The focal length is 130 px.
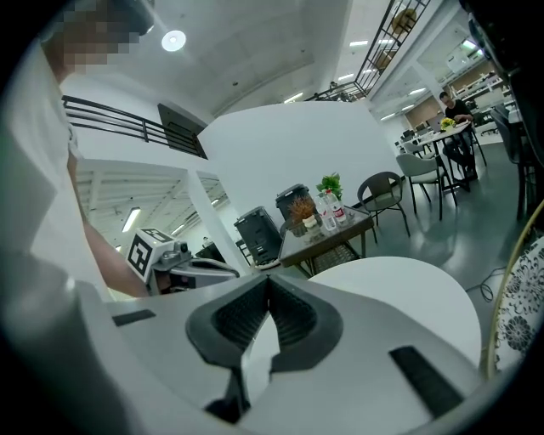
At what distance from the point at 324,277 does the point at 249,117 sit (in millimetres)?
3426

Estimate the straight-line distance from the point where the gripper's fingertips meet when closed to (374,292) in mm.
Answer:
328

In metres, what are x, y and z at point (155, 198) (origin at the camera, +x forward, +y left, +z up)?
(2.612, 2.936, 0.420)

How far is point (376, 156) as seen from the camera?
6.995 ft

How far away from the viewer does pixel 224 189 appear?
9.985 ft

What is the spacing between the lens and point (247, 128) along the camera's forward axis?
103.75 inches

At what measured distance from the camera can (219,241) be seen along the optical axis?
2295 millimetres

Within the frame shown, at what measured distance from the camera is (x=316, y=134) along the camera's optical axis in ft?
7.624

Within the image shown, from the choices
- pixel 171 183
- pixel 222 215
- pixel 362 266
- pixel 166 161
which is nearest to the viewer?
pixel 362 266

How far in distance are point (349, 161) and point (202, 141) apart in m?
3.688

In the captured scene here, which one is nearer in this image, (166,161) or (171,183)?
(166,161)

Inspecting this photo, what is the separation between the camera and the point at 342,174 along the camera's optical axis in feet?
7.499

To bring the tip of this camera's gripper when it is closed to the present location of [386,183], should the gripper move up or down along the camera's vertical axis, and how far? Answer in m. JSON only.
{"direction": "up", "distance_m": 0.441}

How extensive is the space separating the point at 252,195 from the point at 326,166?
1.690 meters

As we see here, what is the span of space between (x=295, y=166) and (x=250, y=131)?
1365mm

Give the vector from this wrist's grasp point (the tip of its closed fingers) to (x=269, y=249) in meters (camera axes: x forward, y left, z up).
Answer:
(2.111, 0.003, -0.556)

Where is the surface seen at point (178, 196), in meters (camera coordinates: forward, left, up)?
(3.090, 2.520, 0.501)

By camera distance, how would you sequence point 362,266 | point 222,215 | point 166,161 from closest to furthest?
point 362,266, point 166,161, point 222,215

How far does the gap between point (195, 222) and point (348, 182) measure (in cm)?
529.0

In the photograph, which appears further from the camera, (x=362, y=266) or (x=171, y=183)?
(x=171, y=183)

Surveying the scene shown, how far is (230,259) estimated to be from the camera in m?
2.325

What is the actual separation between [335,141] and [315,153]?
1.674 feet

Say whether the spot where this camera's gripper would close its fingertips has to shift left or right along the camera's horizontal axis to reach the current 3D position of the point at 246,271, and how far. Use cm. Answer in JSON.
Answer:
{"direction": "left", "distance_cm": 46.0}

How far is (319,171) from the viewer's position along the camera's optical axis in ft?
7.789

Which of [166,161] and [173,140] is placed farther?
[173,140]

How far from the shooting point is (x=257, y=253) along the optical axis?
2318 millimetres

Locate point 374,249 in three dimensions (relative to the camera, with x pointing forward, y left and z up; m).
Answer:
(1.182, -1.163, -0.387)
